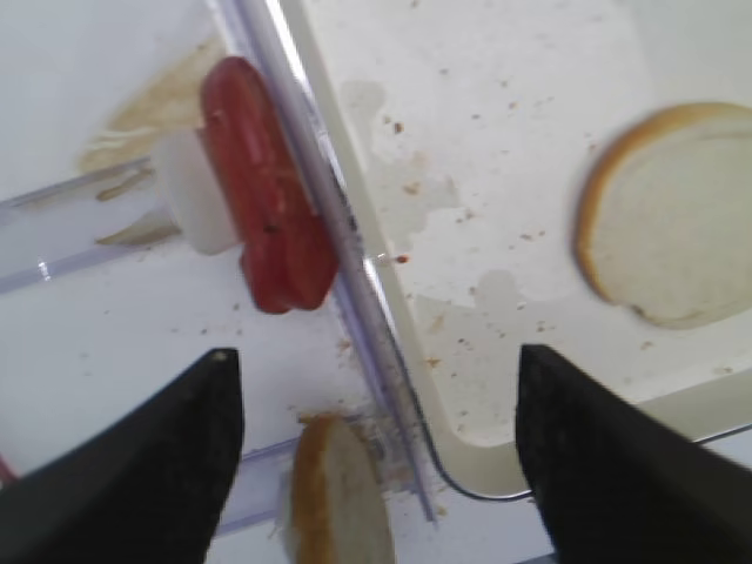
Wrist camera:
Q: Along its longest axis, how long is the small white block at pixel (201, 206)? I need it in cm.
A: approx. 4.0 cm
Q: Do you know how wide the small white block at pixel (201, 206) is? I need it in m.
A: approx. 0.017 m
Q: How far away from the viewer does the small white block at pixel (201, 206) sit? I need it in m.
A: approx. 0.185 m
